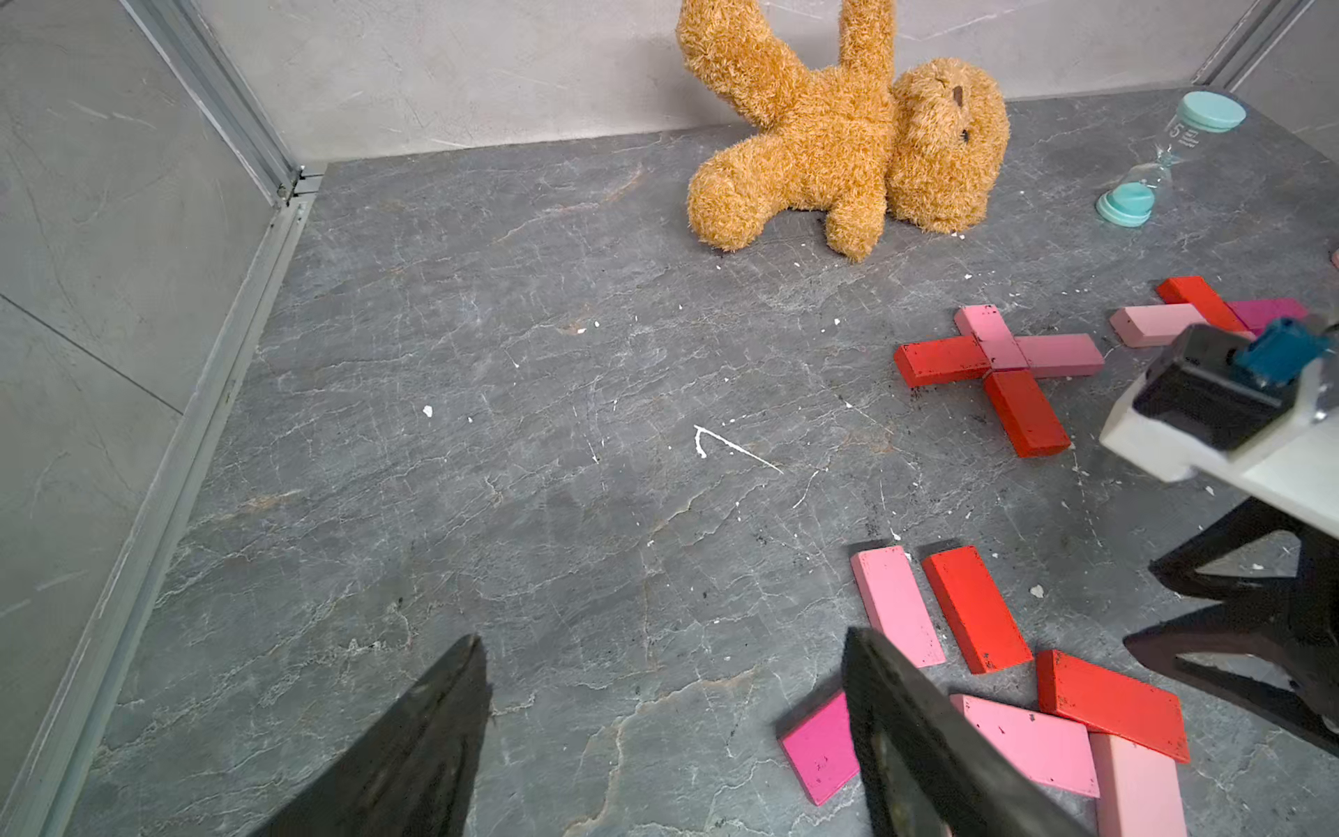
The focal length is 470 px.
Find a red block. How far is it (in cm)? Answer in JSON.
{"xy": [1123, 707], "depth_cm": 24.2}
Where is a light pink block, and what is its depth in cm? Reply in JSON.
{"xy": [1137, 774], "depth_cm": 22.9}
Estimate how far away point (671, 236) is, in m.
0.443
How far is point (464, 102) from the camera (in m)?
0.510
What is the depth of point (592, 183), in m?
0.484
